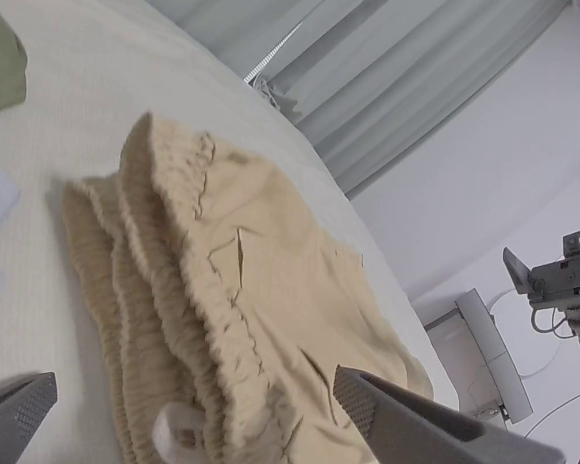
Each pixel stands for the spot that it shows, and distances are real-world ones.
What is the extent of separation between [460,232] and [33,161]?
2.314 meters

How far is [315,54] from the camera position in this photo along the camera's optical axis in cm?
129.9

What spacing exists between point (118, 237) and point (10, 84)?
113 mm

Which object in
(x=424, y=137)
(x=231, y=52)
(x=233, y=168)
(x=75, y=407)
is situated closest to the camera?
(x=75, y=407)

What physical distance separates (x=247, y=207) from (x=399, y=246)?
2138mm

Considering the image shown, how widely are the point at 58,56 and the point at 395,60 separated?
1724mm

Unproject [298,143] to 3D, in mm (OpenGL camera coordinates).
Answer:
(43, 343, -1165)

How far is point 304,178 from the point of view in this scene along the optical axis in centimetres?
70.2

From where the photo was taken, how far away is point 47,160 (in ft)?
0.381

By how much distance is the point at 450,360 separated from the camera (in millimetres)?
2354

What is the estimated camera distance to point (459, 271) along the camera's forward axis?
2296 mm

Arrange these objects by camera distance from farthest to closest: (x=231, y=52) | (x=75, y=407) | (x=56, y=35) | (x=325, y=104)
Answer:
(x=325, y=104) → (x=231, y=52) → (x=56, y=35) → (x=75, y=407)

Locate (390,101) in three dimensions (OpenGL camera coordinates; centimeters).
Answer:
(62.5, 74.8, -172.4)

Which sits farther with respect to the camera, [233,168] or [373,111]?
[373,111]

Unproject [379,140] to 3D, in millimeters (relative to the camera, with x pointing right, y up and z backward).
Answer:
(593, 572, -1927)

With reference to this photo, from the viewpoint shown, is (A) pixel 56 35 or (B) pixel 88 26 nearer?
(A) pixel 56 35

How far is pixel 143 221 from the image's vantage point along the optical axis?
0.092m

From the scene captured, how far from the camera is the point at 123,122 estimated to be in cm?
19.6

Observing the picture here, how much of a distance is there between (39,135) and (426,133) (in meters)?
2.391

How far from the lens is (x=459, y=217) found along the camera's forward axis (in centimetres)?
202.7

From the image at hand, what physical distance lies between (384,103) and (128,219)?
1.905 meters

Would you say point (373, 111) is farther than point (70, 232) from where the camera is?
Yes

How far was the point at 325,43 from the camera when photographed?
1.274 metres
